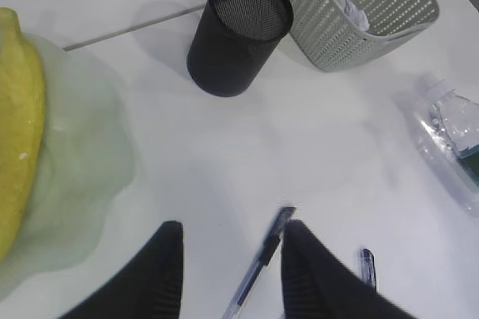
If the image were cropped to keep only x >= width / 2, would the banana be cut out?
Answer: yes
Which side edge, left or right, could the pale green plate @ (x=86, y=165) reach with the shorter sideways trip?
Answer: left
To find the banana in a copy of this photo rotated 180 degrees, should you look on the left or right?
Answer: right
